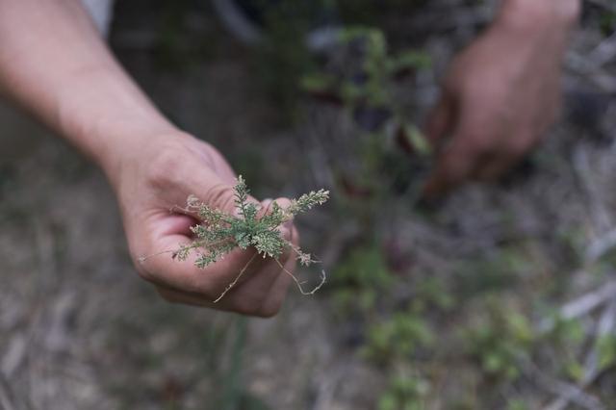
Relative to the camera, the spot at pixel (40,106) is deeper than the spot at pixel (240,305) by 3.3 in.
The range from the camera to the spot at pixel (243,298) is 21.3 in.
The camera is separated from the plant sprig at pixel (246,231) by 18.5 in.
